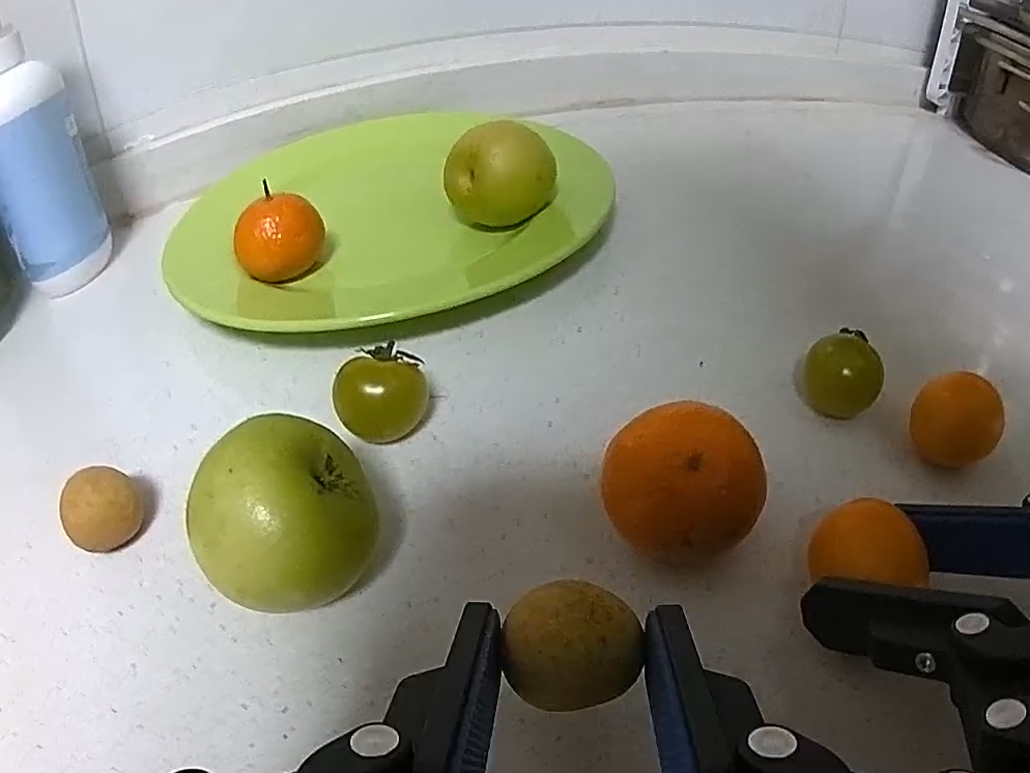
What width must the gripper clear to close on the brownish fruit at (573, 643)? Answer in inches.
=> 1.0 in or so.
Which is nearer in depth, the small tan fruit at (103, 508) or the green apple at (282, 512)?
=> I'd say the green apple.
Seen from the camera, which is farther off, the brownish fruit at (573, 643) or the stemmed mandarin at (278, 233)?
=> The stemmed mandarin is the more distant one.
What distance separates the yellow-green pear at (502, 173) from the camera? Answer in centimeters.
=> I'd say 24.7 cm.
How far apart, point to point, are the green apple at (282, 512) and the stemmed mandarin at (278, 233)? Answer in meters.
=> That's roughly 0.157 m.
